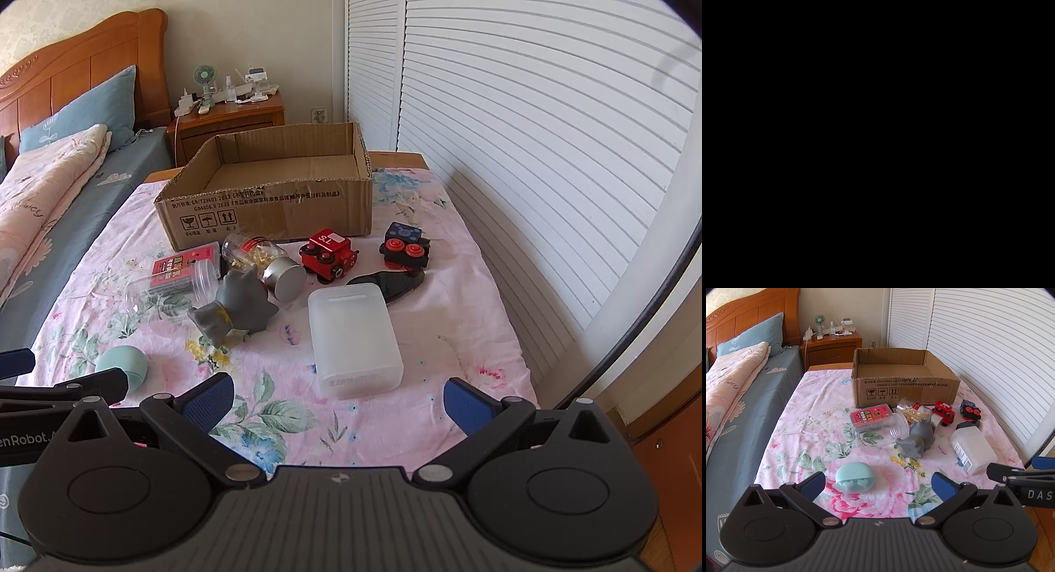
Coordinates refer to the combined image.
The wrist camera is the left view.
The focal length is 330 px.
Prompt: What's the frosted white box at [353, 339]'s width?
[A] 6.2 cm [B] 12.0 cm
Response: A

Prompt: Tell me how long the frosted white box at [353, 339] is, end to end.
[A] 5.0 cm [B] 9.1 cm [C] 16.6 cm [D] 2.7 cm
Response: B

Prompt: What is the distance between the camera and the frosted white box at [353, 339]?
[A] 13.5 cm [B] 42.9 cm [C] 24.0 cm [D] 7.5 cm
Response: C

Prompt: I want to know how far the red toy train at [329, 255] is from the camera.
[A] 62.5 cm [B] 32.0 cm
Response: B

